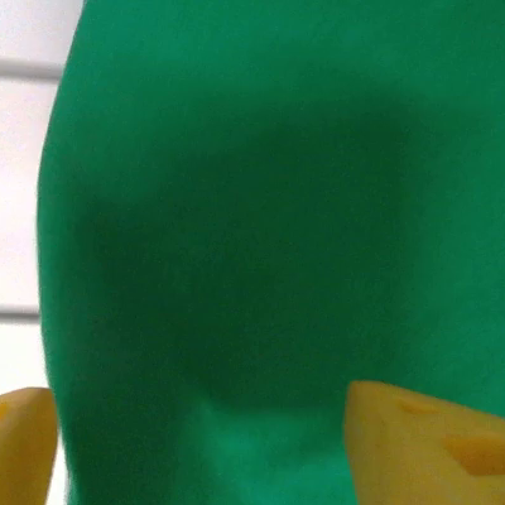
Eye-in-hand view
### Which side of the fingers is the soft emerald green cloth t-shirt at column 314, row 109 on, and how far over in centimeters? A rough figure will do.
3 cm to the right

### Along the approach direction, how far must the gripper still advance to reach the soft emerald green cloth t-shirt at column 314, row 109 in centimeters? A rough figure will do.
~6 cm

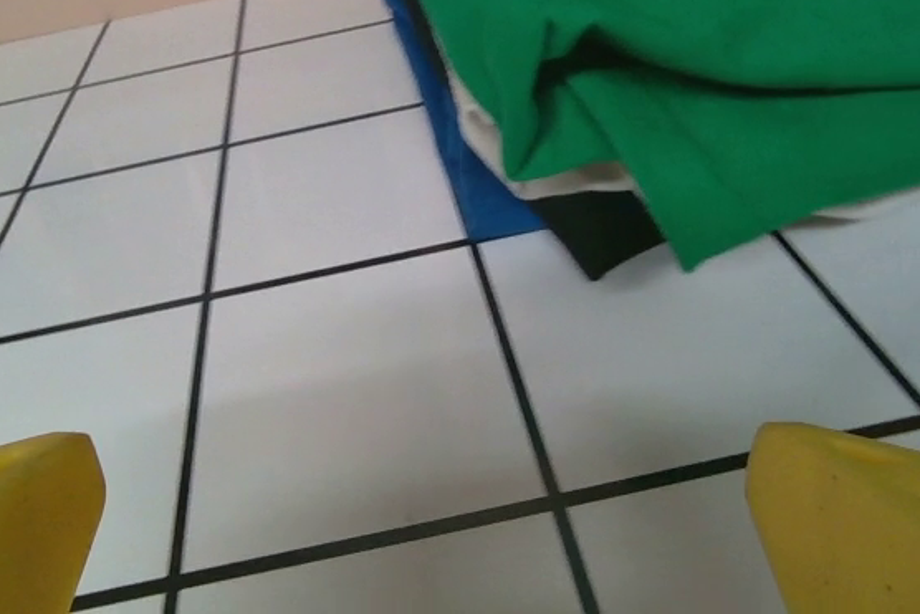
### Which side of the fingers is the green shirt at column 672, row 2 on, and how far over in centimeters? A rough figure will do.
7 cm to the right

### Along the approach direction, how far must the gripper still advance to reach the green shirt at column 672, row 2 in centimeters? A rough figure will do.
~12 cm

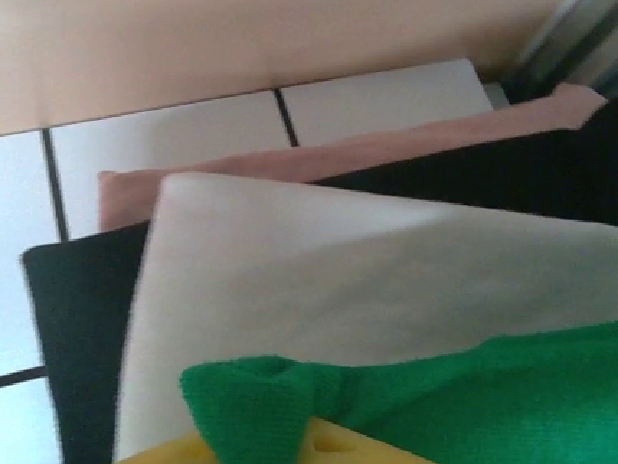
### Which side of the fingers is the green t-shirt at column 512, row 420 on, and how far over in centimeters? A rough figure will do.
5 cm to the right

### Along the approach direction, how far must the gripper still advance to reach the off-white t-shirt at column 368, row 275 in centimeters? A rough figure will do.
~5 cm

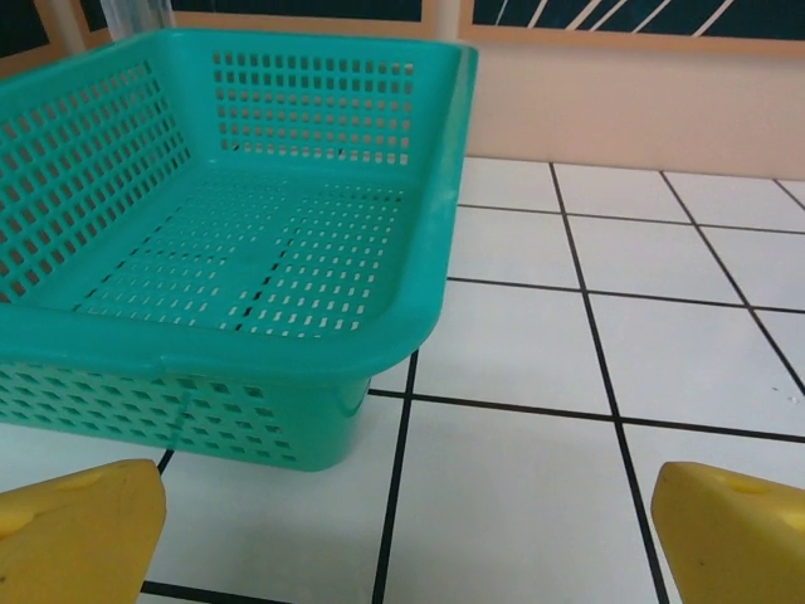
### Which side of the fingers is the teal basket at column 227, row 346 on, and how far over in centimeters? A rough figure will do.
4 cm to the left

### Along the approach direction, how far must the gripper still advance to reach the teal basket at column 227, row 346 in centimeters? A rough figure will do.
~3 cm

